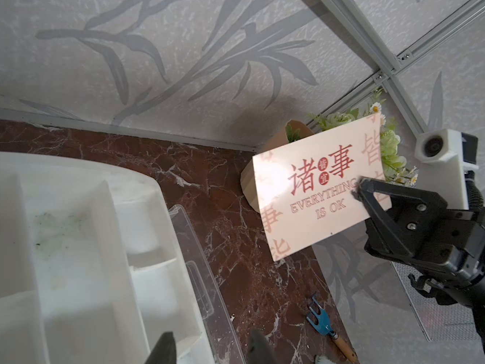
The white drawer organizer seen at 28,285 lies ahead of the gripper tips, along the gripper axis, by three centimetres.
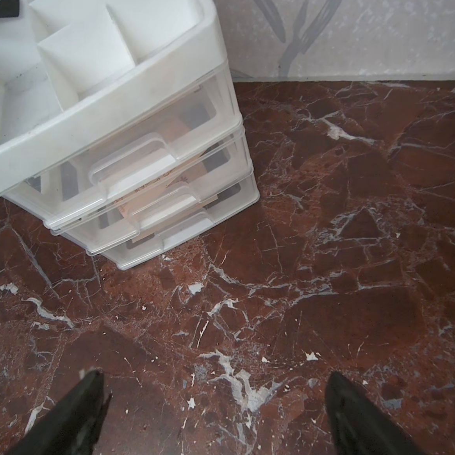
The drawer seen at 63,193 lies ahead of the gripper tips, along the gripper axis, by nineteen centimetres.
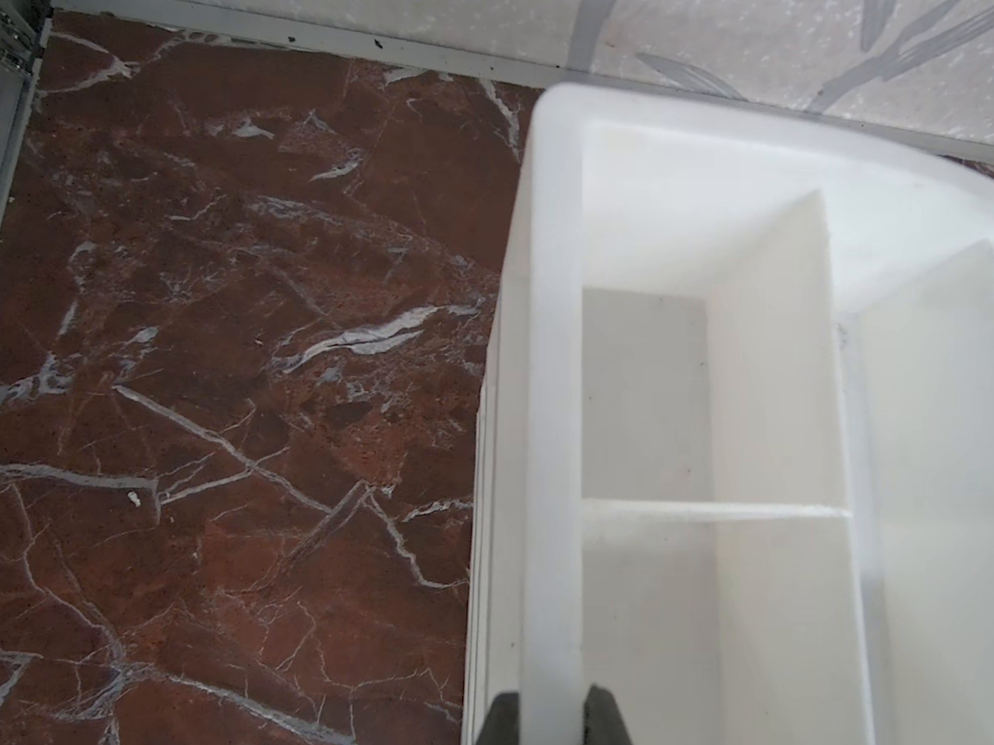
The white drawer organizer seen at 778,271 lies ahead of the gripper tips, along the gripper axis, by seven centimetres.
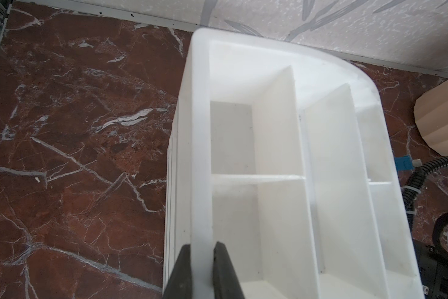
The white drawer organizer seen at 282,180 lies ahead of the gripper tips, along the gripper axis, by five centimetres.
